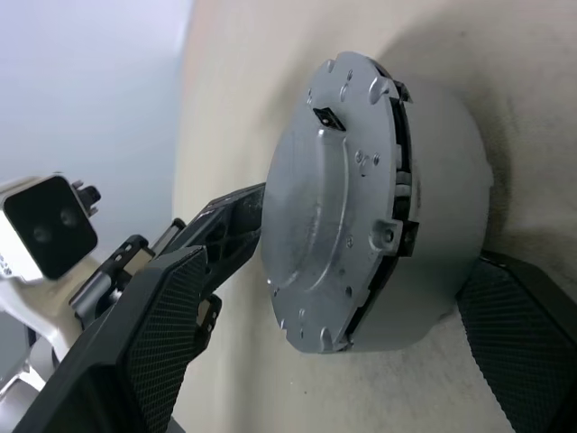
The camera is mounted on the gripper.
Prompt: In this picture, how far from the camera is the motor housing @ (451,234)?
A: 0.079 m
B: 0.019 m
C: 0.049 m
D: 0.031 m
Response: A

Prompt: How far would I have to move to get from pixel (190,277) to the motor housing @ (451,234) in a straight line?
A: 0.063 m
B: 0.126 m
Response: A

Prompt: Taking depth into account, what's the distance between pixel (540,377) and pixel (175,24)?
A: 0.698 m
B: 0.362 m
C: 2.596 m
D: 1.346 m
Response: A

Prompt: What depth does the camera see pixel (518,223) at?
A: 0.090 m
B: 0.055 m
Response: A

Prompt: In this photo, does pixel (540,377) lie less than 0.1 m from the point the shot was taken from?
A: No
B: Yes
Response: B

